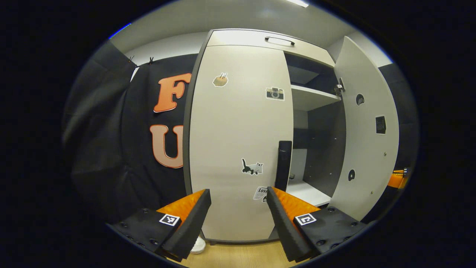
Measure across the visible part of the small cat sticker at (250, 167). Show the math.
Physical span ≈ 5.1 cm
Edges: (242, 165), (262, 170)
Span in the image = √((262 − 242)² + (170 − 165)²) = 21 px
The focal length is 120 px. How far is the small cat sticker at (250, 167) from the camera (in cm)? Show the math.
Distance = focal length × physical span ÷ span in the image = 120 × 5.1 ÷ 21 = 29.1 cm
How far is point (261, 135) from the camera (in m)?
0.276
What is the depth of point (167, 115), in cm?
67.6
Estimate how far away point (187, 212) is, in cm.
8.2
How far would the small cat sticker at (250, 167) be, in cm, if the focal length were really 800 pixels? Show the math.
Distance = focal length × physical span ÷ span in the image = 800 × 5.1 ÷ 21 = 194.3 cm
